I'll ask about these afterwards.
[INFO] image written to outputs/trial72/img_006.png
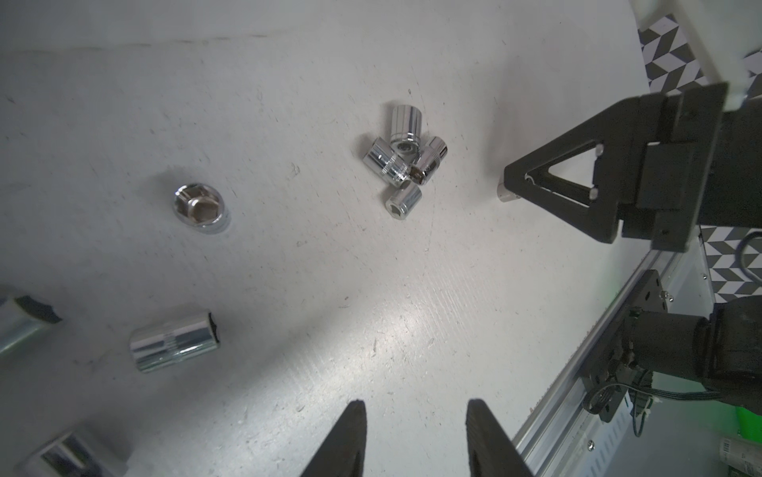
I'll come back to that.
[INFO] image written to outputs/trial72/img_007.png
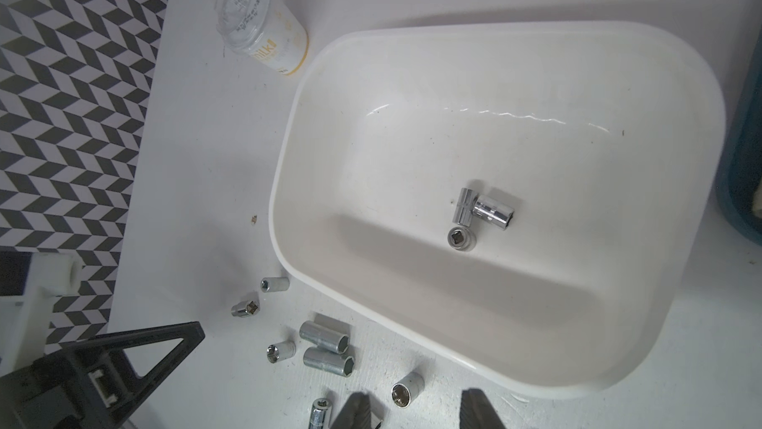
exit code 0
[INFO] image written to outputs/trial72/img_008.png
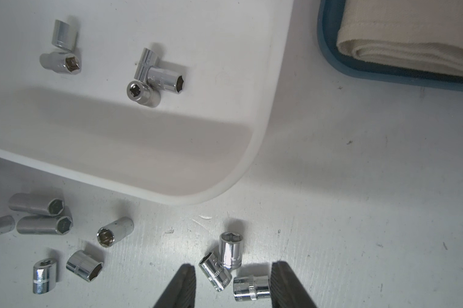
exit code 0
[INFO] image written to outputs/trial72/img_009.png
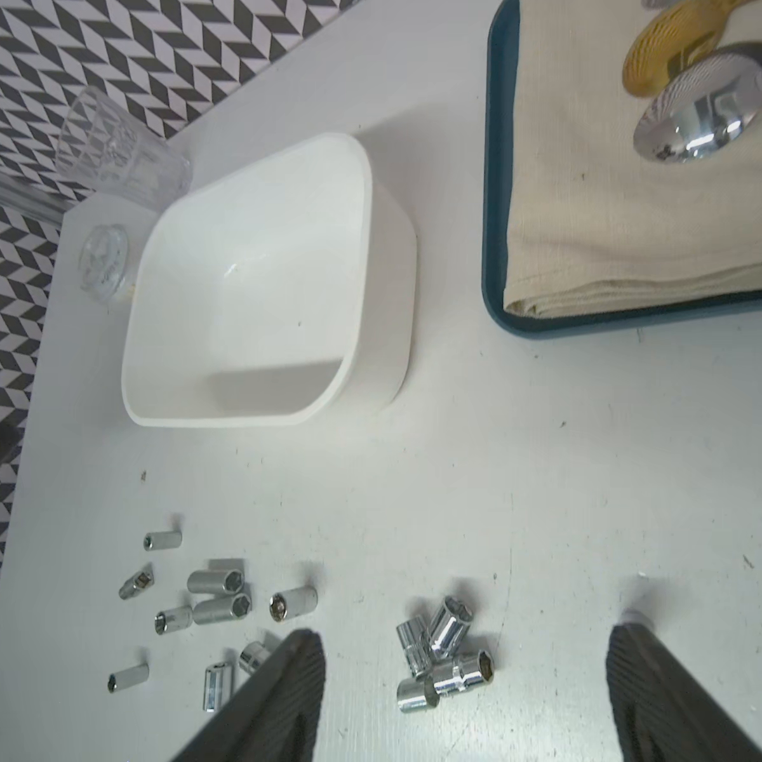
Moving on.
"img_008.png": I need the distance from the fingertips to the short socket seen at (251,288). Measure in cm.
8.5 cm
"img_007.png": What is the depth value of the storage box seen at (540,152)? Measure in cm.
18.9 cm
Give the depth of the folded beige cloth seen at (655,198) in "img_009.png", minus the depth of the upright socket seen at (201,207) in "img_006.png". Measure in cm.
9.3 cm
